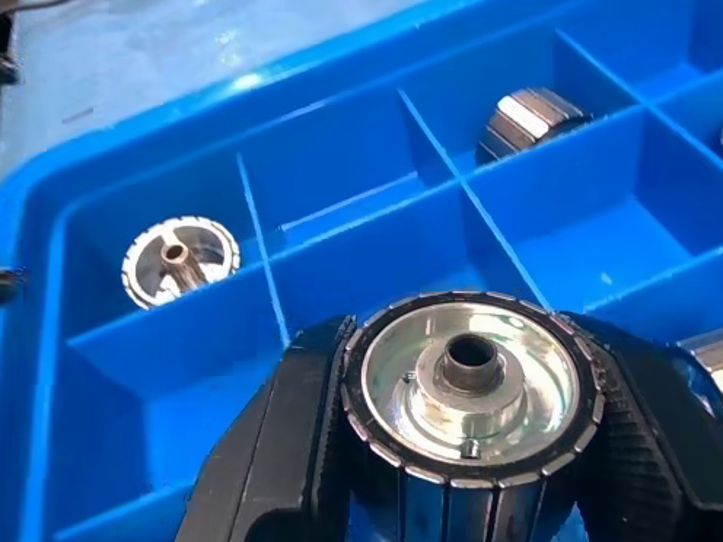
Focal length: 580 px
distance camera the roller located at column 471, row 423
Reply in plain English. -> The distance from the camera to the roller located at column 471, row 423 comes out to 7.1 centimetres.
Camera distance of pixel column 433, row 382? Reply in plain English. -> The depth of pixel column 433, row 382 is 7.5 centimetres.
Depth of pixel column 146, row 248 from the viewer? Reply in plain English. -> Relative to the camera, pixel column 146, row 248 sits at a depth of 16.3 centimetres.
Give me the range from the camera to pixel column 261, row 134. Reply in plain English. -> The distance from the camera to pixel column 261, row 134 is 17.0 centimetres.
